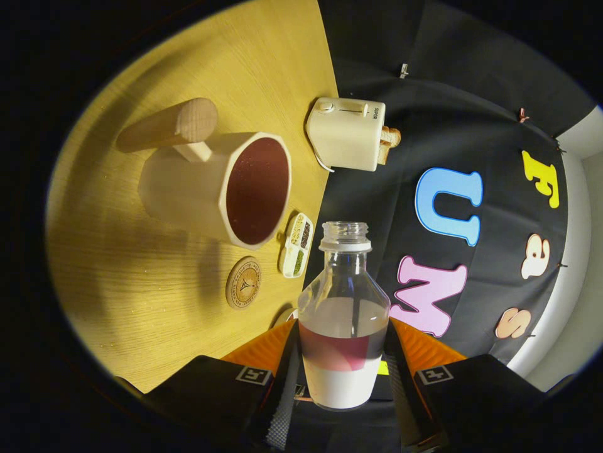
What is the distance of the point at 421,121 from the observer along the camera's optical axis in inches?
27.11

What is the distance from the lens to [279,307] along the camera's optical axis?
1.371 ft

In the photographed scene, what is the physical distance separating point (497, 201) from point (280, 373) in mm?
965

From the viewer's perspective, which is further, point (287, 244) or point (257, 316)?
point (287, 244)

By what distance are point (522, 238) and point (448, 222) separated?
0.43 meters

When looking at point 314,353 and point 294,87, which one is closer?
point 314,353

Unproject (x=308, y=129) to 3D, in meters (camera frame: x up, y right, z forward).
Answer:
(0.241, 0.005, 0.407)

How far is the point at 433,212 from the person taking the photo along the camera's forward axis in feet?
2.10

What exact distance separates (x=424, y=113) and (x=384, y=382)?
55.98 inches

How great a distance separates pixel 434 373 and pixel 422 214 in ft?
2.37

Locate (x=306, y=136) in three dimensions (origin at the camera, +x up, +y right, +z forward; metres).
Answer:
(0.240, 0.001, 0.443)

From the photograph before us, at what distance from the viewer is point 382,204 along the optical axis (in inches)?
27.34

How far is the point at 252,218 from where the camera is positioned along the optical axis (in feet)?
0.49

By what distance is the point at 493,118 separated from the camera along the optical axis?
571 millimetres

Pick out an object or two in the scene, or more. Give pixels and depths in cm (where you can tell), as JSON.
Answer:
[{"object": "white toaster", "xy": [347, 134], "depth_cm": 37.8}, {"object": "large white cup", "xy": [215, 189], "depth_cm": 9.1}, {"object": "round cork coaster", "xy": [244, 282], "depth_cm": 27.9}, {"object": "clear bottle", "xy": [343, 295]}, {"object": "wooden table", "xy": [146, 282]}]

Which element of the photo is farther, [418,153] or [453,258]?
[418,153]

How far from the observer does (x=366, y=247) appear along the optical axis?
0.11m

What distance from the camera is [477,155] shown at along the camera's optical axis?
1.968 ft
